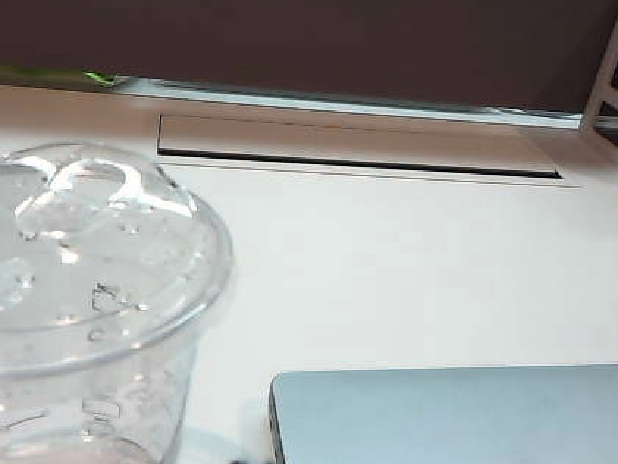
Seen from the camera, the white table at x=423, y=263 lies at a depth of 0.466 metres.
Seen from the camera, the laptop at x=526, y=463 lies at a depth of 0.290 metres.
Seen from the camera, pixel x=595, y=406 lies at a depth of 0.327 metres.
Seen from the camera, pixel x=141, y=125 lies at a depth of 0.612 metres.
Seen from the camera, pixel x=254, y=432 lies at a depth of 0.313 metres.
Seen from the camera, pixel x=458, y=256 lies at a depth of 0.483 metres.
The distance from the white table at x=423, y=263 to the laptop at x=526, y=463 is 0.193 metres.
